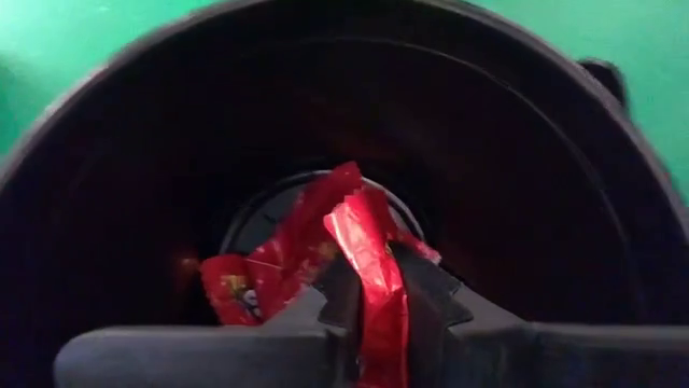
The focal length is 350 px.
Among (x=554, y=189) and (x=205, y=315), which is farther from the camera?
(x=205, y=315)

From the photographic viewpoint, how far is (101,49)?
17.4 centimetres

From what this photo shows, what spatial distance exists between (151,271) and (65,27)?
14.6 cm

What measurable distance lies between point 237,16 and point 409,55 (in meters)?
0.040

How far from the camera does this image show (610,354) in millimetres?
36

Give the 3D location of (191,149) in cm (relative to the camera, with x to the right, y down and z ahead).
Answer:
(-4.5, -1.4, 10.0)

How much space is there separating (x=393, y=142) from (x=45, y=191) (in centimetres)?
9.4

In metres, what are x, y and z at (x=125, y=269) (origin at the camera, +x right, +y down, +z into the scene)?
(-0.066, 0.022, 0.103)

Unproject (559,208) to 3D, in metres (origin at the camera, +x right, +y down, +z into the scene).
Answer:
(0.057, 0.003, 0.092)

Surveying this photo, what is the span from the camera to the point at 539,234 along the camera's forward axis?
101 mm

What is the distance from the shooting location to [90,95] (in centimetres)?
6.4

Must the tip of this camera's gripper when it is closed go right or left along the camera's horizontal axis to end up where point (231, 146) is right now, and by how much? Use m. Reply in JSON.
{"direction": "left", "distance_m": 0.047}

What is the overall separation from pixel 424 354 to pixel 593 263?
5.3 cm

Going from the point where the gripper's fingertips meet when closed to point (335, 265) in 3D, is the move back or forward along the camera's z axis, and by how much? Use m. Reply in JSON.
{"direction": "back", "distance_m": 0.024}

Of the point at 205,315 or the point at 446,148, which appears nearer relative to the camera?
the point at 446,148

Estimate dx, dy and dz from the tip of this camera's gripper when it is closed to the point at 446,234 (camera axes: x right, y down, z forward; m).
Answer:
(0.030, -0.004, 0.032)

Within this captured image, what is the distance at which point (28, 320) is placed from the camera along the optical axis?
7.4 cm

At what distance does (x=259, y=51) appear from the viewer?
78 mm

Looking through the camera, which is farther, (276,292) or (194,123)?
(276,292)

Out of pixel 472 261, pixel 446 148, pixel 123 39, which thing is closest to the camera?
pixel 446 148

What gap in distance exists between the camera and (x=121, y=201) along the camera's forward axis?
0.091m

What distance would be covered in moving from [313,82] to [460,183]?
6.0cm

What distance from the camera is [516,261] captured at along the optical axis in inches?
4.45

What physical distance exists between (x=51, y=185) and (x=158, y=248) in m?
0.051

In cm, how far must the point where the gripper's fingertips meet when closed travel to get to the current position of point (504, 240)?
4.2

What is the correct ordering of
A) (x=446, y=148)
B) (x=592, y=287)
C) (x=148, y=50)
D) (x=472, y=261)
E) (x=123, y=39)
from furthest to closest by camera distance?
(x=123, y=39)
(x=472, y=261)
(x=446, y=148)
(x=592, y=287)
(x=148, y=50)

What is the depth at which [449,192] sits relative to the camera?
0.126 metres
